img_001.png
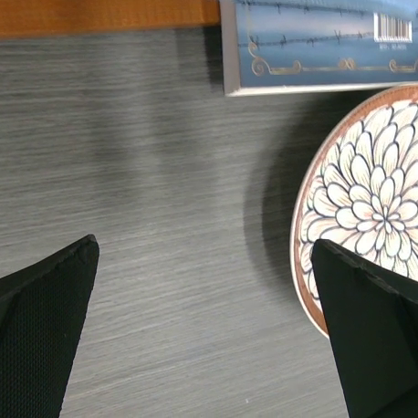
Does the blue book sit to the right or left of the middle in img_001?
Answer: right
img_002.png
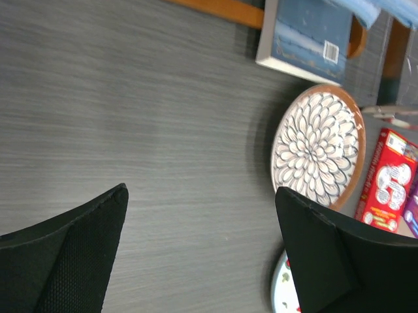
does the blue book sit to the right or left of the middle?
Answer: right
